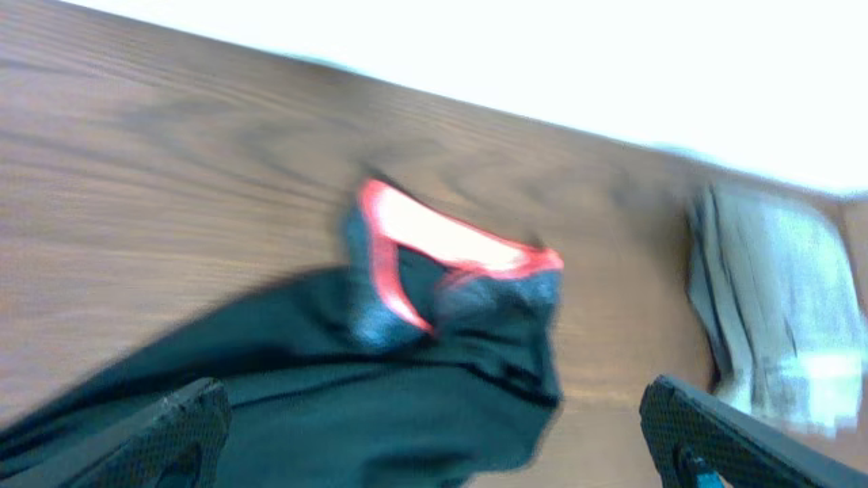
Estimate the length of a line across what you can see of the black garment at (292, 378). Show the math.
True size ≈ 40.4 cm
Edges: (94, 378), (555, 378)
Size in the image = 555 - 94 = 461 px
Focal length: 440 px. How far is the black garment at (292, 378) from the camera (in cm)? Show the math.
Distance = focal length * true size / size in the image = 440 * 40.4 / 461 = 38.6 cm
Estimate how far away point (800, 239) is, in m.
0.650
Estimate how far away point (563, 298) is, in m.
0.504
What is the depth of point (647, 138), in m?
0.626
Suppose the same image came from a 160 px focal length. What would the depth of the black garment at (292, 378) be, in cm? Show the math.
Distance = focal length * true size / size in the image = 160 * 40.4 / 461 = 14.0 cm
